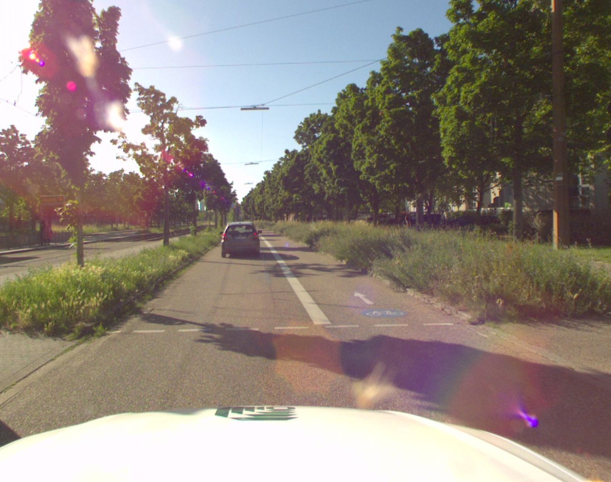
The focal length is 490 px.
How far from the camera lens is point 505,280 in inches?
332

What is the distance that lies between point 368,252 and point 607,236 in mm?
18271

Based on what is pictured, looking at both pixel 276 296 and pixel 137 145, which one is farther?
pixel 137 145

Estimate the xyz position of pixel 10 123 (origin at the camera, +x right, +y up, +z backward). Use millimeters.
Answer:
(-34805, 13594, -53469)

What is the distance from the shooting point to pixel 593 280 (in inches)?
328

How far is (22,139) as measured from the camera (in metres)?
56.2

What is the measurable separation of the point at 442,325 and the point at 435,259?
7.87 feet

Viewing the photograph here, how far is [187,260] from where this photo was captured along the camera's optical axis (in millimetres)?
18212

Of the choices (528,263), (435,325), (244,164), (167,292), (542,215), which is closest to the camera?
(435,325)

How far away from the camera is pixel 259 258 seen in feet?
66.2

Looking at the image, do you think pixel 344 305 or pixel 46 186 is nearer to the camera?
pixel 344 305

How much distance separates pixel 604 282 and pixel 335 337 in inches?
176

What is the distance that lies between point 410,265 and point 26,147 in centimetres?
5663

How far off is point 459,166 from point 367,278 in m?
10.4

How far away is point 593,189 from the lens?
5219cm

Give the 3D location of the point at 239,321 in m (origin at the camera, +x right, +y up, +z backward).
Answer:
(-1.07, -1.24, -7.67)

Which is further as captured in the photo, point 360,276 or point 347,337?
point 360,276

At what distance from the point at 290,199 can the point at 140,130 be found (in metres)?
59.2

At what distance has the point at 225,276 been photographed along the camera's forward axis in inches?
549

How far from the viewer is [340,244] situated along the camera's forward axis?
18192mm

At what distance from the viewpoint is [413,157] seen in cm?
3292

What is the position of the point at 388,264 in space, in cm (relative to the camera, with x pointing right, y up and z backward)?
(177, -50, -1119)

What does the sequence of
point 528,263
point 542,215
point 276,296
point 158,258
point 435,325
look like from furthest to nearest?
point 542,215
point 158,258
point 276,296
point 528,263
point 435,325
